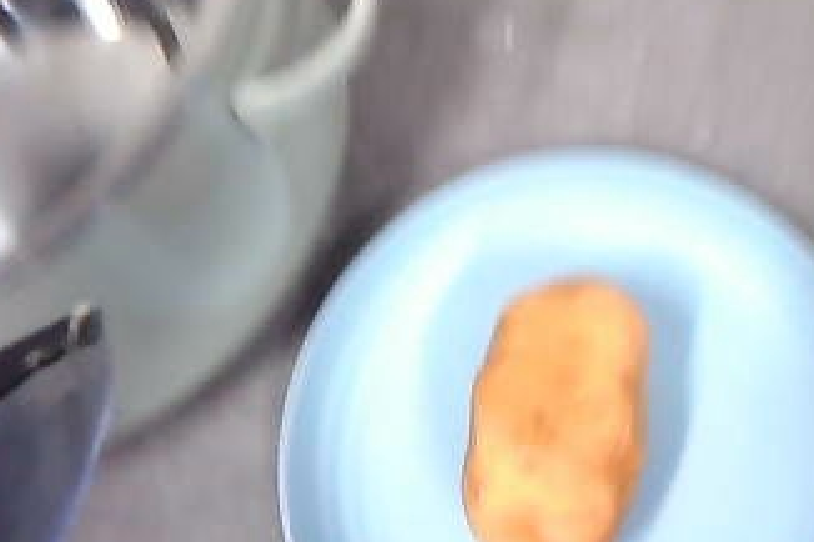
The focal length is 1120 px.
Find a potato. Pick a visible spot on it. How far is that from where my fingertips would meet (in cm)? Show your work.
Where the fingertips would meet: at (508, 338), depth ~ 13.4 cm
Potato: at (558, 393), depth ~ 33.9 cm
Ahead = object depth - fingertip depth = 33.9 - 13.4 = 20.5 cm
Right of the fingertips ~ 1.5 cm
Down from the fingertips ~ 5.6 cm
Total distance = sqrt(ahead**2 + right**2 + down**2) = sqrt(20.5**2 + 1.5**2 + 5.6**2) = 21.3 cm
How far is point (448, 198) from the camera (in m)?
0.41
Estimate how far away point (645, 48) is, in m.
0.46
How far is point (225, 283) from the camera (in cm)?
36.2
